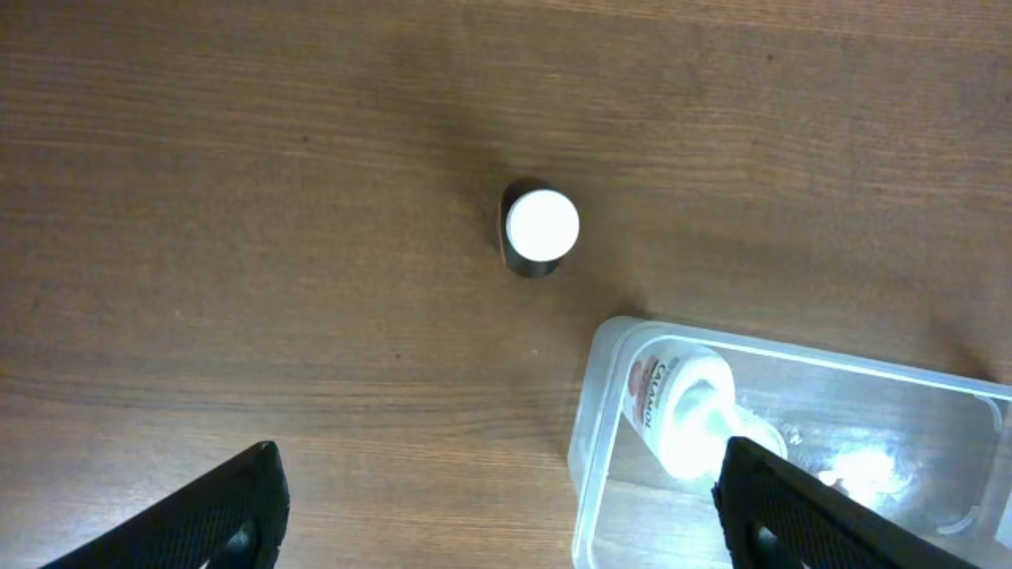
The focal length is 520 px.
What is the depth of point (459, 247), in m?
0.328
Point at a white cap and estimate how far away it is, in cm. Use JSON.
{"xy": [543, 218], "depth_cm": 21.5}
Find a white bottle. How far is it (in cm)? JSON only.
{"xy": [683, 413], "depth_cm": 23.0}
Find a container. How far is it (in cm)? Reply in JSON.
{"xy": [894, 429], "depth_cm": 34.9}
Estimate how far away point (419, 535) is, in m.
0.344
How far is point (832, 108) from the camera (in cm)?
33.0
